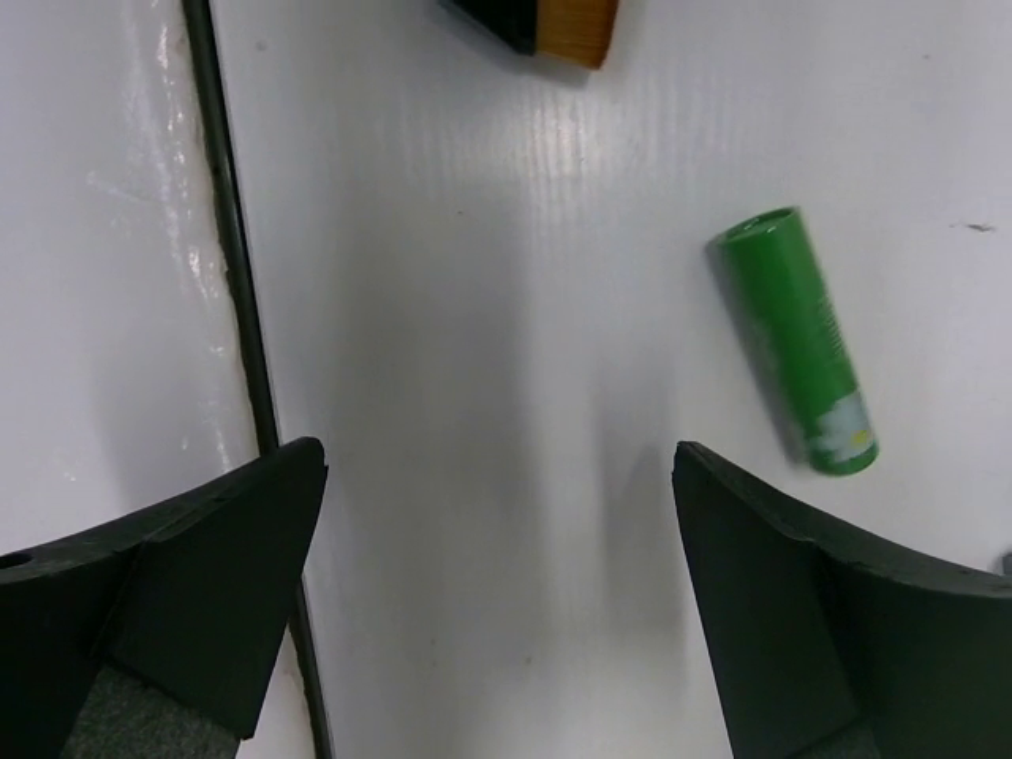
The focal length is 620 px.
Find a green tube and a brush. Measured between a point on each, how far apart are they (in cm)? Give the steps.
Green tube: pixel (791, 337), depth ~ 14.7 cm
Brush: pixel (538, 24), depth ~ 12.4 cm
Gap in the image plane ~ 8.6 cm
Depth gap = 14.7 - 12.4 = 2.3 cm
Total distance = sqrt(gap in the image plane**2 + depth gap**2) = sqrt(8.6**2 + 2.3**2) = 8.9 cm
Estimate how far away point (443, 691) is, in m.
0.18
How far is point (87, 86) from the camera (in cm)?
13.3
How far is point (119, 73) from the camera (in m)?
0.13
